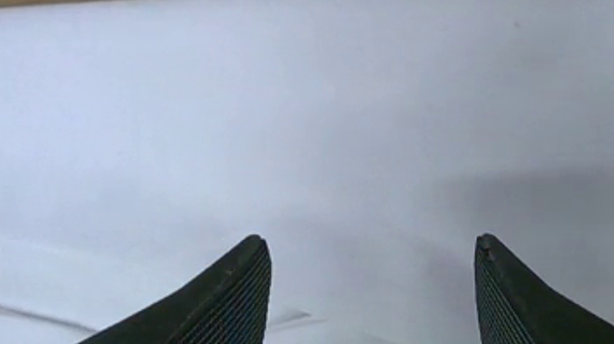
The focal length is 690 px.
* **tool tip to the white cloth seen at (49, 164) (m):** 0.162
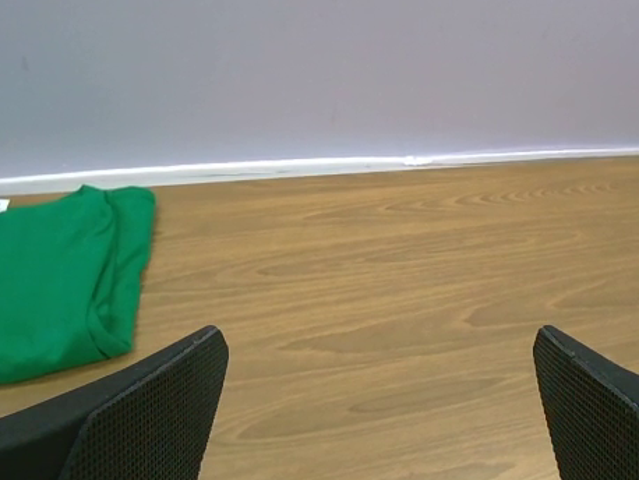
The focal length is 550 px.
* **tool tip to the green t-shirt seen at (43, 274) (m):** 0.450
